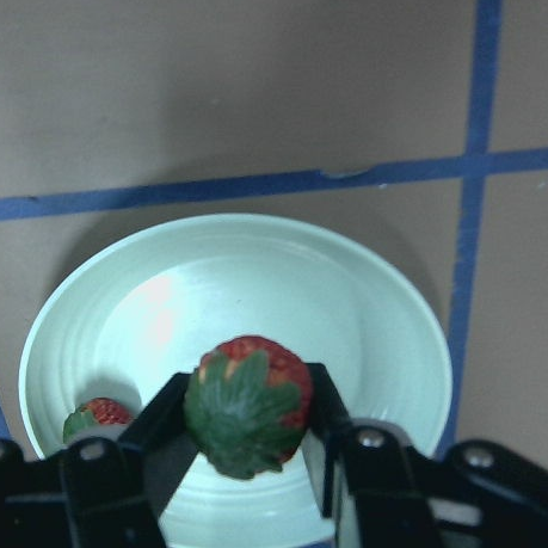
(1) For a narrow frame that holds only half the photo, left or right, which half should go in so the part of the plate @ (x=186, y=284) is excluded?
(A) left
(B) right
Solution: B
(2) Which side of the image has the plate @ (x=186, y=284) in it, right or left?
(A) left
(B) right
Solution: A
